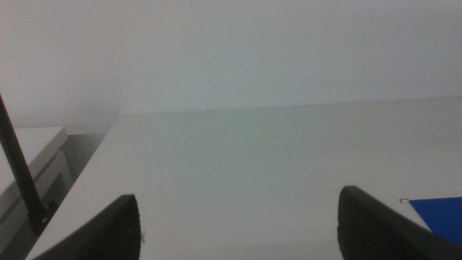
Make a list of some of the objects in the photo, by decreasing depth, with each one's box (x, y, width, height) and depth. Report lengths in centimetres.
- black metal pole: [0, 95, 56, 140], 45.1 cm
- blue flat sheet: [409, 197, 53, 50], 35.5 cm

